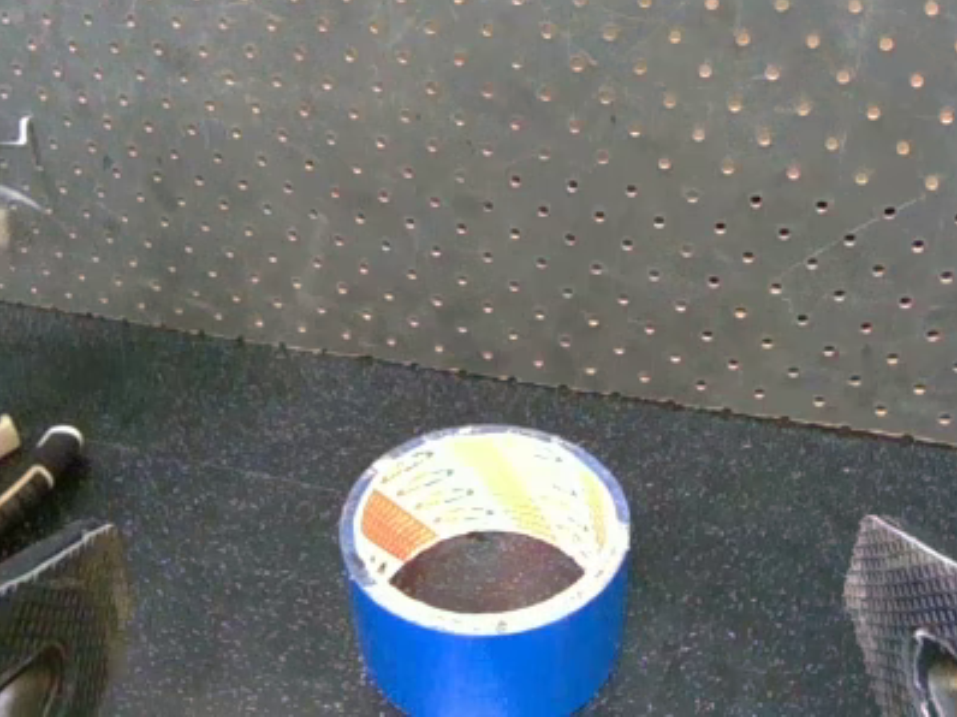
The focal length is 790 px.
(1) from the fingertips, is the tape roll @ column 479, row 480 under 30cm away
(Y/N)
Solution: Y
